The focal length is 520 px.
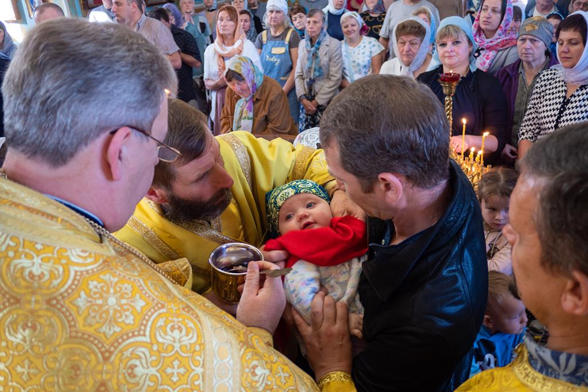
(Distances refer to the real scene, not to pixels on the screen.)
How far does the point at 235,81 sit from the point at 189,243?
3997 mm

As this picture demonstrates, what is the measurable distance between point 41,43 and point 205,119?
103 centimetres

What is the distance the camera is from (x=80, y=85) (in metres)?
1.10

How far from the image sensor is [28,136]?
44.5 inches

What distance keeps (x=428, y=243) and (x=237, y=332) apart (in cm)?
59

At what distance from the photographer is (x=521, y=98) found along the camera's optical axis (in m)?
4.70

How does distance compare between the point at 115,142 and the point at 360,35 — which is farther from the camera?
the point at 360,35

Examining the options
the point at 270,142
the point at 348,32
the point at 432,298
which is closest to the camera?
the point at 432,298

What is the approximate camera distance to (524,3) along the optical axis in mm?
7883

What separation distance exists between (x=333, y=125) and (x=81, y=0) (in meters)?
10.5

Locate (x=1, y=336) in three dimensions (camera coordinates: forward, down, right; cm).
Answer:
(109, 30, -62)

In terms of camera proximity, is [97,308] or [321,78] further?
[321,78]

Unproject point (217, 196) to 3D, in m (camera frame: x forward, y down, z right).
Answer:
(2.12, 0.00, -0.31)

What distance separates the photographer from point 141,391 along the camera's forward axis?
111 cm

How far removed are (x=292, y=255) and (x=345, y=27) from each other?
5.12 m

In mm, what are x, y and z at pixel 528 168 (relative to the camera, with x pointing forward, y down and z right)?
(953, -51, 432)

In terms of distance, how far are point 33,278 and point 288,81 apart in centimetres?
624

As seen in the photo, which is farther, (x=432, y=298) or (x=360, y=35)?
(x=360, y=35)

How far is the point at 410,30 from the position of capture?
16.2 ft

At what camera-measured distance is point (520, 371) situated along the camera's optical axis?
1.07 metres

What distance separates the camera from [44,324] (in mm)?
1072

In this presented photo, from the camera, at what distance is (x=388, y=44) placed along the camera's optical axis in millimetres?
6832

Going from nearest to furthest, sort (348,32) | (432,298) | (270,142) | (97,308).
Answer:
(97,308) < (432,298) < (270,142) < (348,32)
